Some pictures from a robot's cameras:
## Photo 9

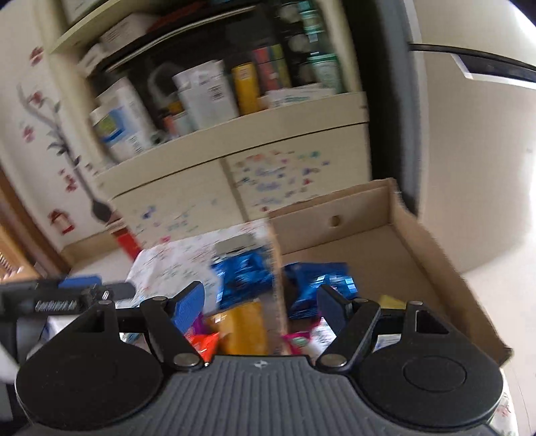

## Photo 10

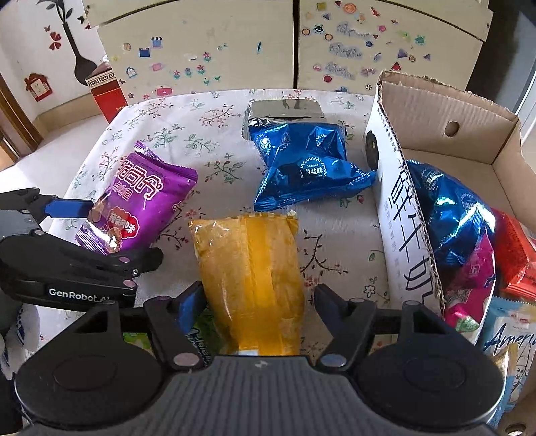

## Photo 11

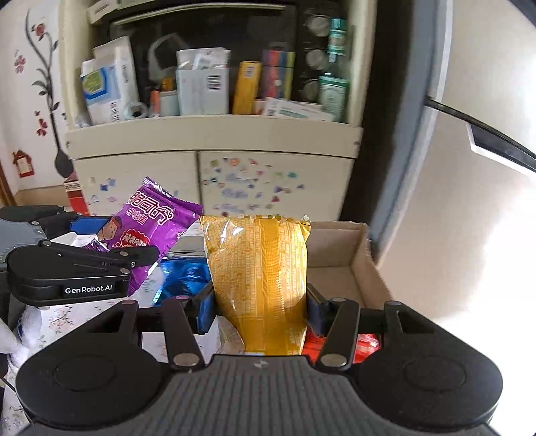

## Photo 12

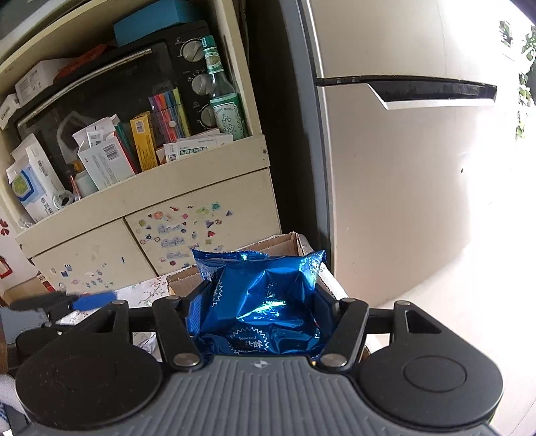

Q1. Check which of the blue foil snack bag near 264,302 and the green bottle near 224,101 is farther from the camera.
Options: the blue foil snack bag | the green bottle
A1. the green bottle

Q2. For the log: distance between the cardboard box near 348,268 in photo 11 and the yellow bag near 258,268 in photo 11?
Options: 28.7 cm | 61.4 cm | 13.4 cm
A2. 28.7 cm

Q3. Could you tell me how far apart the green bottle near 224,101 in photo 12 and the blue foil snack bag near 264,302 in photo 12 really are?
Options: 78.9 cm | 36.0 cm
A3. 36.0 cm

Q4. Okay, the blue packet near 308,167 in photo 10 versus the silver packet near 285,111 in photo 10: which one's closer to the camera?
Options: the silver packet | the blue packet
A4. the blue packet

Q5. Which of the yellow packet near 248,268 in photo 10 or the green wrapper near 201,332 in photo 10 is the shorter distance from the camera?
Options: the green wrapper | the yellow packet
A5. the yellow packet

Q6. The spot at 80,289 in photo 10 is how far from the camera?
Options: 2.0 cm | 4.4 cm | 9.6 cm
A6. 9.6 cm

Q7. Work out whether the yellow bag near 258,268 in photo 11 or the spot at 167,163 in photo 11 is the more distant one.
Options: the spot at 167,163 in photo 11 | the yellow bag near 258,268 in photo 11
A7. the spot at 167,163 in photo 11

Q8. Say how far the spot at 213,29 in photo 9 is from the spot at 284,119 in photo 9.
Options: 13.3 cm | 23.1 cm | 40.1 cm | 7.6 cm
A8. 23.1 cm

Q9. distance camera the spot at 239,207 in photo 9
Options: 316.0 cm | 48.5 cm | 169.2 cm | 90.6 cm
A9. 48.5 cm

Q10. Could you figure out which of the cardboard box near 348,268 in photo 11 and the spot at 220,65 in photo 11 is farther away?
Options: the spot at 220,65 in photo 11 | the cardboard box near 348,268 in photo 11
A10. the cardboard box near 348,268 in photo 11

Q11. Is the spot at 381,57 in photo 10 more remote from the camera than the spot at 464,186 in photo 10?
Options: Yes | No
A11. Yes

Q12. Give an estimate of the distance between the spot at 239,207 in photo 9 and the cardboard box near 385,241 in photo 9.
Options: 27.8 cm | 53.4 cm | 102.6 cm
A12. 27.8 cm

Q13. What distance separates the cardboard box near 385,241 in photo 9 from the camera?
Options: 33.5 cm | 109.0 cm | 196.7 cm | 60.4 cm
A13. 33.5 cm

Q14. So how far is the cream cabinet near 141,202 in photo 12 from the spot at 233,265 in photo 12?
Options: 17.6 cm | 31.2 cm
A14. 31.2 cm

